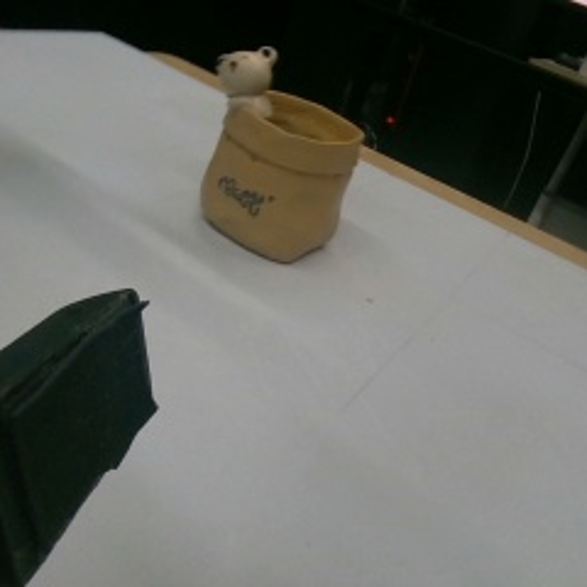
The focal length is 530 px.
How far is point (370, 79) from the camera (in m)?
1.962
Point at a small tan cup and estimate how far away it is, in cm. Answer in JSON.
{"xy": [284, 155], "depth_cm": 27.8}
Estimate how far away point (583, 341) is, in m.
0.338
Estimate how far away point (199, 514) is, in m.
0.173
